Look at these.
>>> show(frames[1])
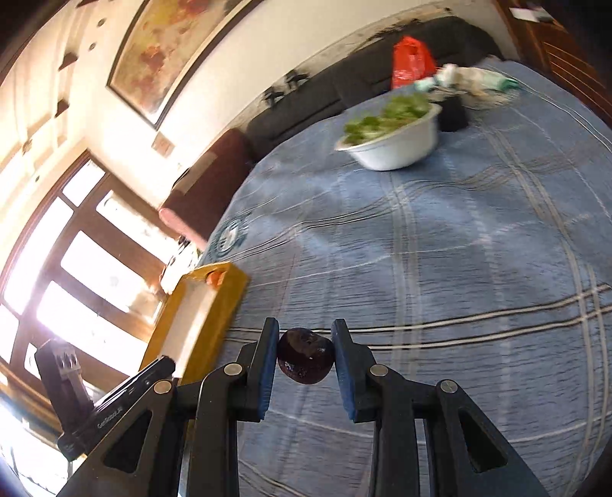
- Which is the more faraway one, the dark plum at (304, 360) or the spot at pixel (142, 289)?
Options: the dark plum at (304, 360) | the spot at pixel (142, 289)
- the spot at pixel (142, 289)
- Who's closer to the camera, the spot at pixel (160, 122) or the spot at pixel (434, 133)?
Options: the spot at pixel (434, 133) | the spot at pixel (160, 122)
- the spot at pixel (434, 133)
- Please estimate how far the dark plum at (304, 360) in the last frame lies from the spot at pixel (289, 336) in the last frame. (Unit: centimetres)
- 1.4 centimetres
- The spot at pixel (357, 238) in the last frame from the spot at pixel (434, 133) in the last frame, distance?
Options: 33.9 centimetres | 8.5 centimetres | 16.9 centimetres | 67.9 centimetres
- 16.9 centimetres
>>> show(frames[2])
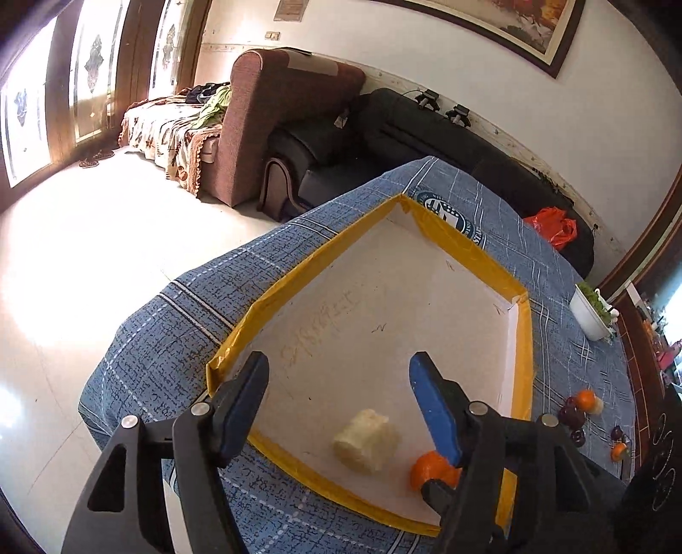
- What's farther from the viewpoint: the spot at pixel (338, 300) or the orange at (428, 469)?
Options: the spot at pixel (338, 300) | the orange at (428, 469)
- the spot at pixel (338, 300)
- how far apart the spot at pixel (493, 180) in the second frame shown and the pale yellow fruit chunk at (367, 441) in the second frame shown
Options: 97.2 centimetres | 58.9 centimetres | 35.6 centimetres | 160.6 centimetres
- 160.6 centimetres
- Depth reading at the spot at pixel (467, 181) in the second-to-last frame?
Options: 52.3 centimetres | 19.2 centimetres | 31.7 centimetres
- 19.2 centimetres
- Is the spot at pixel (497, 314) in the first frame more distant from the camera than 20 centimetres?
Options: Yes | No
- No
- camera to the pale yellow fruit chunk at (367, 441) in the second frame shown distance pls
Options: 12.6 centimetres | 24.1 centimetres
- 12.6 centimetres
